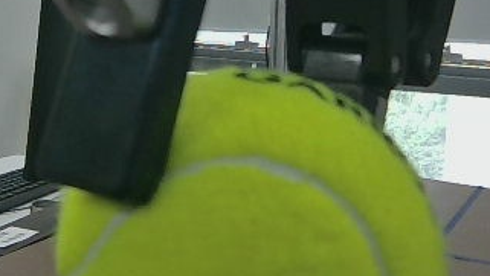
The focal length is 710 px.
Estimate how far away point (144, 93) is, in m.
0.103
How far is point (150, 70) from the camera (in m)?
0.104
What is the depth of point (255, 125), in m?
0.107
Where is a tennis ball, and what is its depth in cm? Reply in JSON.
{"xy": [280, 273], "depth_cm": 9.8}
